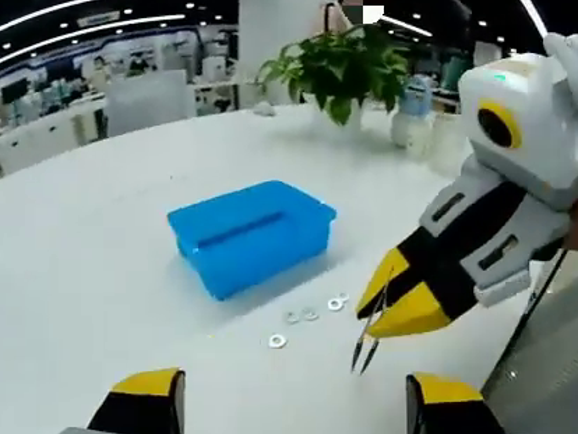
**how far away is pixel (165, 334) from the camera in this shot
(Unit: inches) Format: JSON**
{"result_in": 9.8}

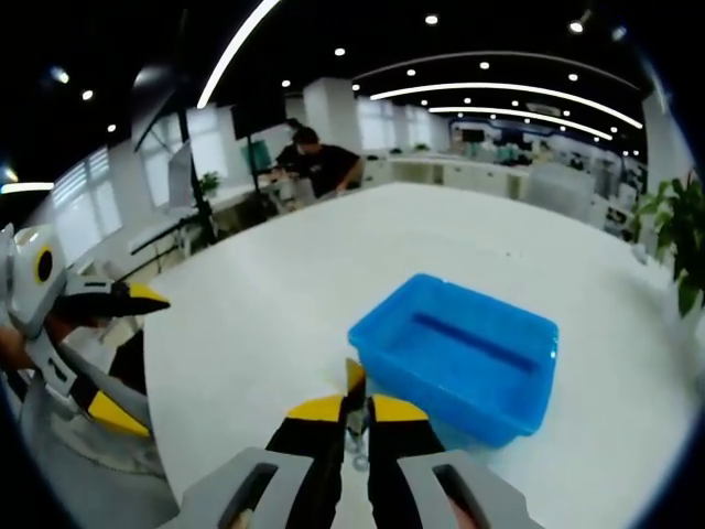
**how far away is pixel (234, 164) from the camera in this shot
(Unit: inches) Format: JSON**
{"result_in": 131.1}

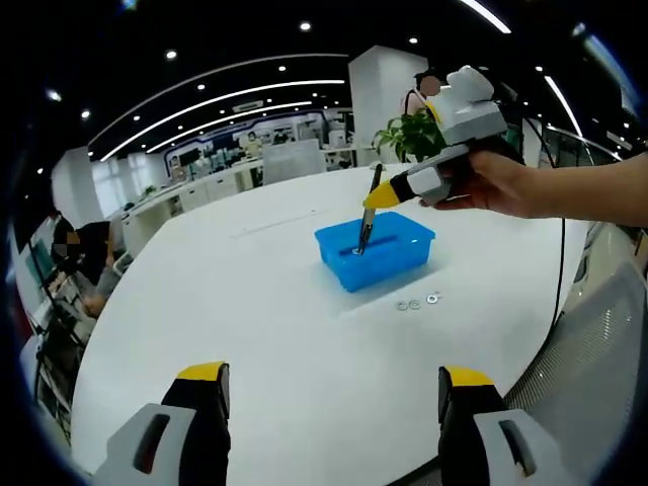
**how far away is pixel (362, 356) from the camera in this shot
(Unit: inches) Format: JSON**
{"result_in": 8.6}

